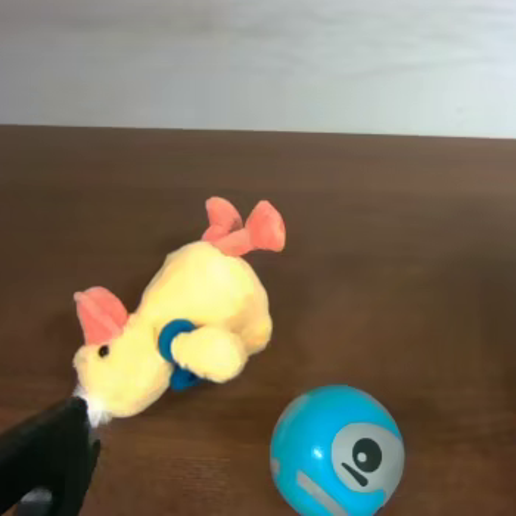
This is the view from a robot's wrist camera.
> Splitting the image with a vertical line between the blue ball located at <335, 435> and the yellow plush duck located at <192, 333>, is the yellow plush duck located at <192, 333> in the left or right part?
left
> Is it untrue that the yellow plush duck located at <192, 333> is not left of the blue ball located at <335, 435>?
yes
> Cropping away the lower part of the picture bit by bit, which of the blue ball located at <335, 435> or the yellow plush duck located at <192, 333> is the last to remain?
the yellow plush duck
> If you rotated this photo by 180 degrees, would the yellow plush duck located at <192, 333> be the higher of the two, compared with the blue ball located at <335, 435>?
no
